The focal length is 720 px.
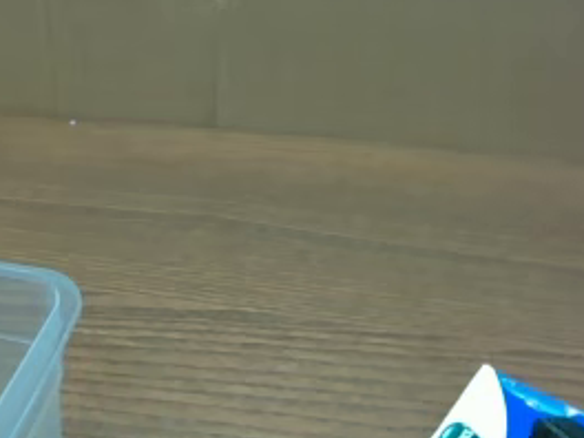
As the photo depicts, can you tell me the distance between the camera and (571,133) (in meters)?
0.612

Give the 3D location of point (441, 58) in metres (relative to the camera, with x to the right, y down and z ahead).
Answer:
(0.114, -0.127, 0.589)

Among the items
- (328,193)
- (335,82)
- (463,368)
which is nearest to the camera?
(463,368)

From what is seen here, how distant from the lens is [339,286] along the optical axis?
0.443 metres

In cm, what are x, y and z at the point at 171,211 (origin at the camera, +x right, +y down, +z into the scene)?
(-8.6, -0.6, 50.4)

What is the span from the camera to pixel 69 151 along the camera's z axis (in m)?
0.574

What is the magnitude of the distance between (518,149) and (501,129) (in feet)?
0.077

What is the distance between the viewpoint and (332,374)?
1.235ft

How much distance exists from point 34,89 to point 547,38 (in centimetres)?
42.6

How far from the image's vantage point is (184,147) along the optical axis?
59.8cm

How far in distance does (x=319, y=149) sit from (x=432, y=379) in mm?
273

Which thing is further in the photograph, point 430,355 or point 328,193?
point 328,193

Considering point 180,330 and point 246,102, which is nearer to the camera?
point 180,330

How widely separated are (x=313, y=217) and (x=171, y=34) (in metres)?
0.208

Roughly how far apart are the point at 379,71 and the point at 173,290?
0.901 feet

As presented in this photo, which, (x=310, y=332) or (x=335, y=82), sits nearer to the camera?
(x=310, y=332)

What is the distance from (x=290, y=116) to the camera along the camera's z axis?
0.621 m

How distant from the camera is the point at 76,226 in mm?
476

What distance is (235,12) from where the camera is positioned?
1.900 feet

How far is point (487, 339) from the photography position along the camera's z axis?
41.3 centimetres

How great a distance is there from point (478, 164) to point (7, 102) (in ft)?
1.358

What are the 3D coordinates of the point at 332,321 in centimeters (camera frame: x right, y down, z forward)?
(2.1, 5.7, 41.4)

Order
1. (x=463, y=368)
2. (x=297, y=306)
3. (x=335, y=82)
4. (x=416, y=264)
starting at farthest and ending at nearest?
1. (x=335, y=82)
2. (x=416, y=264)
3. (x=297, y=306)
4. (x=463, y=368)
